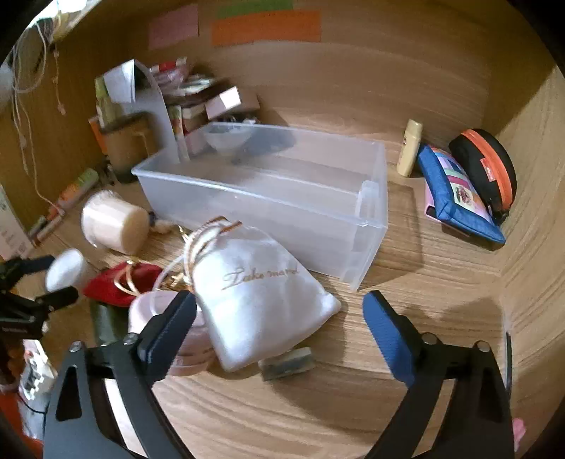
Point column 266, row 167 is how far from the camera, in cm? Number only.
31.9
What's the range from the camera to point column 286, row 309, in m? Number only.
0.123
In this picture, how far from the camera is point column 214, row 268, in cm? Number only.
12.5
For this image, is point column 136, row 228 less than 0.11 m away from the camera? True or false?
False
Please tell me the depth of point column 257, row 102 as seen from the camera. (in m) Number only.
0.345
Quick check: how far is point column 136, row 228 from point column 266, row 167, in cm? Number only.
20.5
